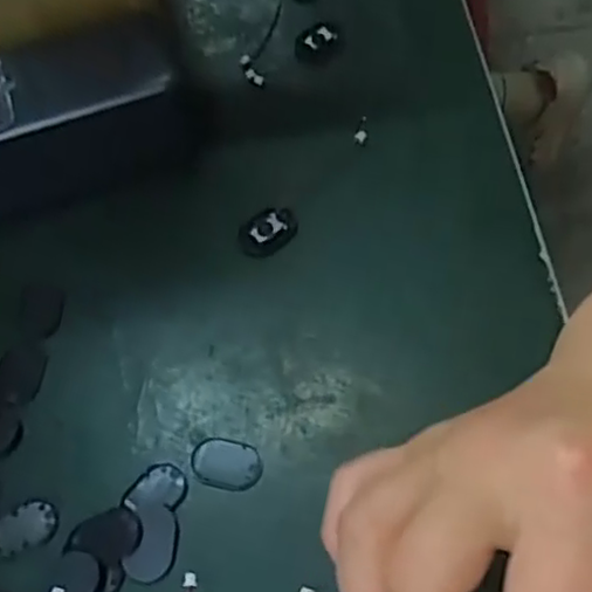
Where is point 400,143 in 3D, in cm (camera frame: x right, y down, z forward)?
(5.2, -7.4, 38.7)

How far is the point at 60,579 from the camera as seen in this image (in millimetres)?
288

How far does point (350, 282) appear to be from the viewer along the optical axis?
35.0 cm

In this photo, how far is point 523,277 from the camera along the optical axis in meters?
0.343

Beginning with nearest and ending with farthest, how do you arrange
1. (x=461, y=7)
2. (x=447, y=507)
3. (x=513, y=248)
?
(x=447, y=507) < (x=513, y=248) < (x=461, y=7)

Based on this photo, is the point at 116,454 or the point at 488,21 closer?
the point at 116,454

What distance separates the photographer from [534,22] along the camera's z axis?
1.500m

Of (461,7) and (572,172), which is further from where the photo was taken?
(572,172)

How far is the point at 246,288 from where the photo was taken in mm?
355

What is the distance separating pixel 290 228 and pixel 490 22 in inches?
50.45

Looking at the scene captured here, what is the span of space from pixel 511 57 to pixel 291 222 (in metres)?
1.286

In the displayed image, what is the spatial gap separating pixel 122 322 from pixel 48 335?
0.107ft

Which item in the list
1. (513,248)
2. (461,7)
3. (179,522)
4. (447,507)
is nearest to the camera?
(447,507)

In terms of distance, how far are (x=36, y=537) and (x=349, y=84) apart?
0.266 m

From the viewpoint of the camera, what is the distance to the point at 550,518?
0.182m

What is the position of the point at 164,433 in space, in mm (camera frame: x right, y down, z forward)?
(-54, 57, 318)

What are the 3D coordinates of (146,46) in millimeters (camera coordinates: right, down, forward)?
(-69, -115, 379)

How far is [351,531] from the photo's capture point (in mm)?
203

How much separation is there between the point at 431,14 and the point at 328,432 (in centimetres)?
25.3

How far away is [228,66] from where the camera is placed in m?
0.430

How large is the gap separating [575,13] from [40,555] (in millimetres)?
1512

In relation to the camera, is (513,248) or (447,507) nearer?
(447,507)

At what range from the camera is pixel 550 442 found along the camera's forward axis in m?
0.188
